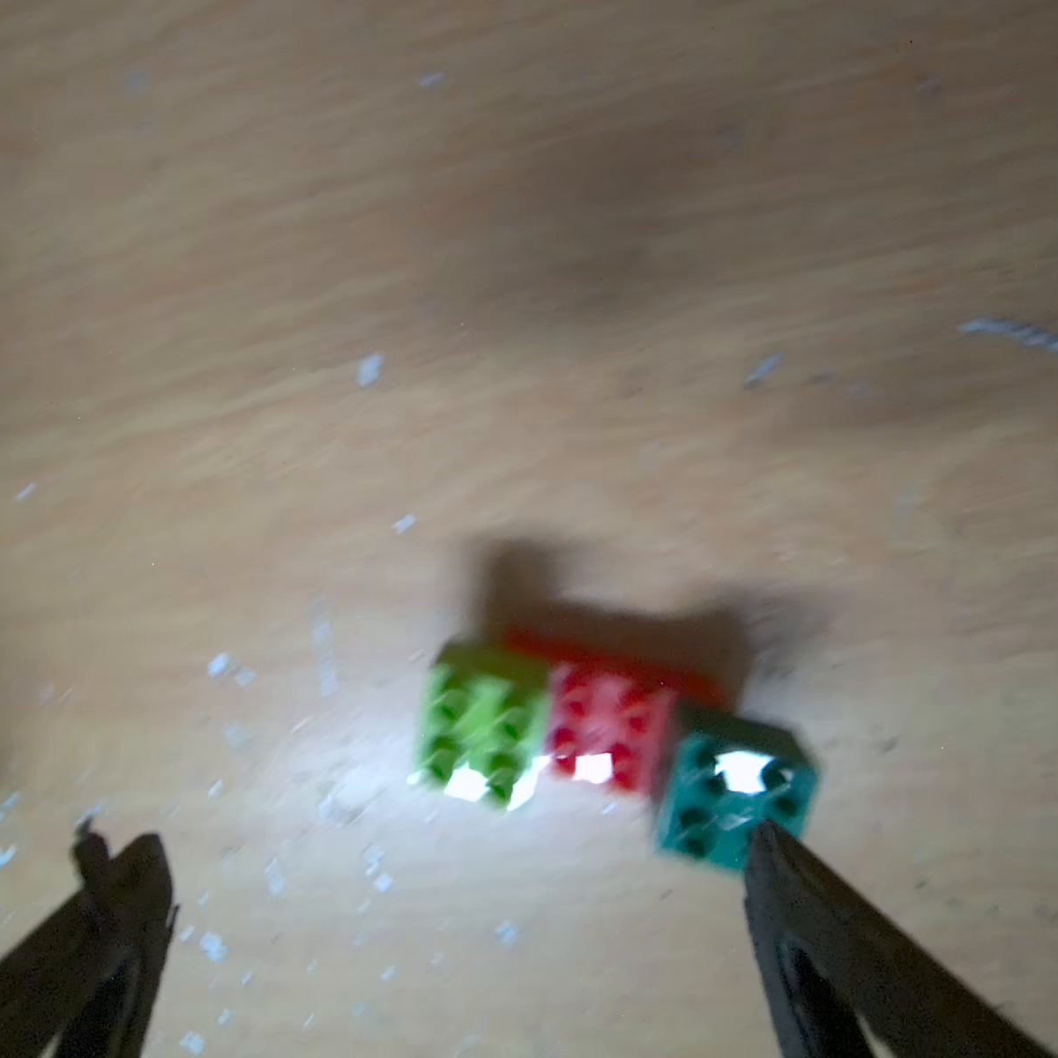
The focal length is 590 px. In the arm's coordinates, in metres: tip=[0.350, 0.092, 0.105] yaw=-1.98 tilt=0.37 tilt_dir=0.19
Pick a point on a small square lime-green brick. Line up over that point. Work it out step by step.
Small square lime-green brick: pixel (489, 689)
Where the gripper would land: (494, 705)
Offset right in the image ~ -0.002 m
Offset up in the image ~ 0.004 m
Image right, in the arm's axes = (cos(yaw), sin(yaw)) = (cos(-1.98), sin(-1.98)) = (-0.398, -0.917)
Image up, in the arm's axes = (-sin(yaw), cos(yaw)) = (0.917, -0.398)
Move = offset right * image right + offset up * image up = -0.002 * (-0.398, -0.917) + 0.004 * (0.917, -0.398) = (0.004, 0.000) m
New position = tip + move = (0.350, 0.092) + (0.004, 0.000) = (0.354, 0.092) m
Length of the move = sqrt(0.004**2 + 0.000**2) = 0.004 m
Lined up before moving (within 0.02 m)? 0.004 < 0.02, so yes
